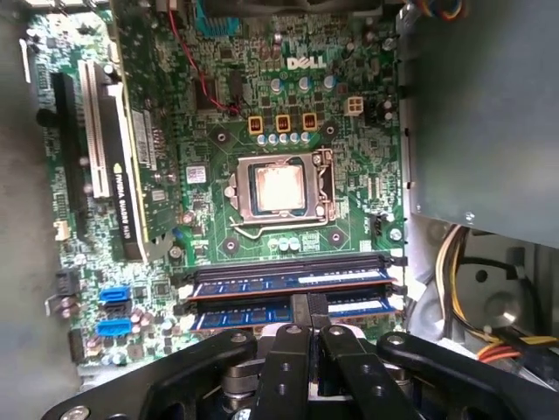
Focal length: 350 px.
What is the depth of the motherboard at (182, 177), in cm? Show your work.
Actual size ≈ 24.3 cm
Opposite edges: (51, 188), (400, 161)
Size in the image = √((400 - 51)² + (188 - 161)²) = 350 px
Depth = focal length · actual size / size in the image = 350 · 24.3 / 350 = 24.3 cm
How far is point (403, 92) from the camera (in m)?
0.247
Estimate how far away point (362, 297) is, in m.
0.235
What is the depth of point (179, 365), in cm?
9.8
